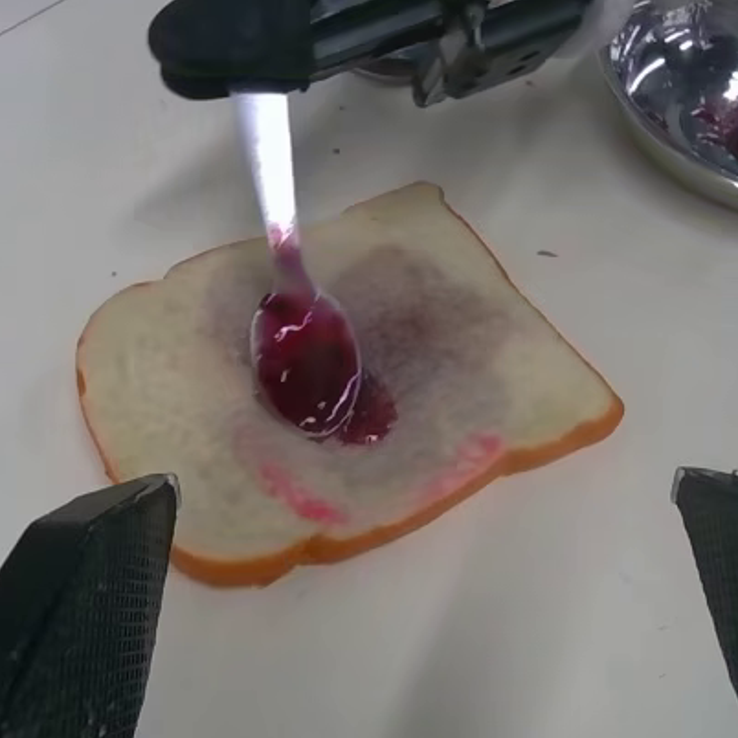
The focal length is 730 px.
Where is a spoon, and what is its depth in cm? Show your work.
Location: (305, 353)
Opposite edges: (271, 95), (316, 437)
Size in pixels = √((316 − 271)² + (437 − 95)²) = 345 px
Physical size ≈ 8.4 cm
Distance = focal length × physical size / size in pixels = 730 × 8.4 / 345 = 17.8 cm
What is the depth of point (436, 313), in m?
0.21
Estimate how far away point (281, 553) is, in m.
0.17
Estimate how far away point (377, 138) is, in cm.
26.8
